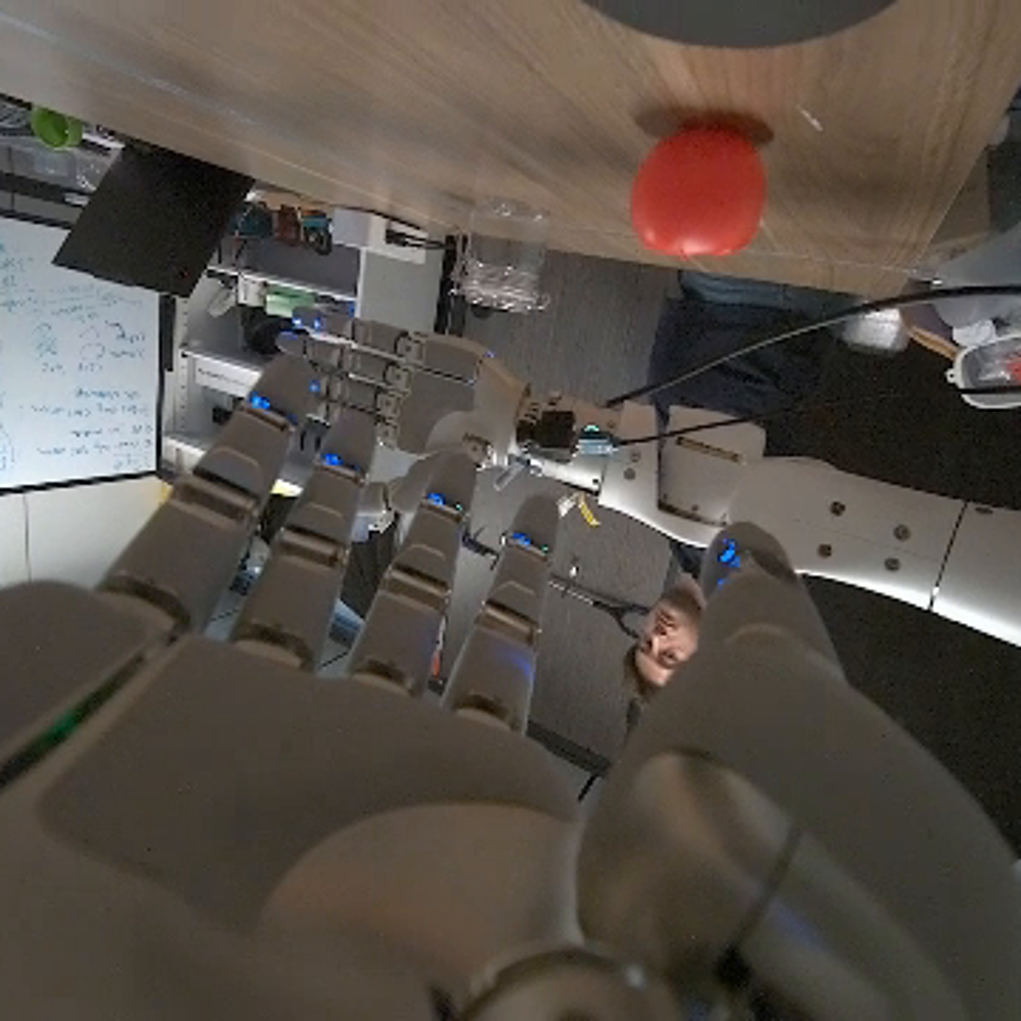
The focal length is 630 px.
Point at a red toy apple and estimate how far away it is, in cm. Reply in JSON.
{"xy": [696, 185], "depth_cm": 28.2}
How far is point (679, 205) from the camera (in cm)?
28.6
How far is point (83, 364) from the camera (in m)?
2.064
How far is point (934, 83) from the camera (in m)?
0.218
